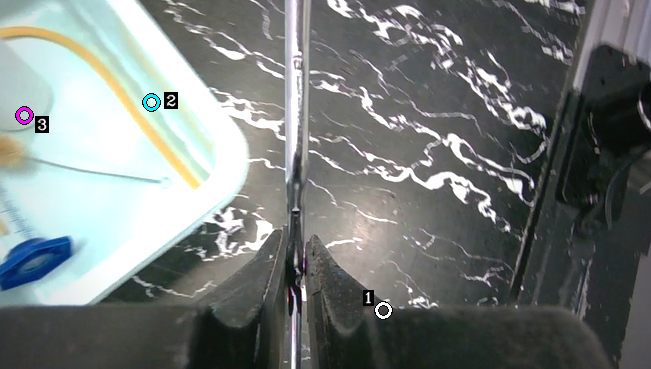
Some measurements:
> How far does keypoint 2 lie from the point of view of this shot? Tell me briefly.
Maybe 11.9 inches.
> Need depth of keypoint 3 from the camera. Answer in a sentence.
It's about 11.4 inches away.
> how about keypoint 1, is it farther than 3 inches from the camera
no
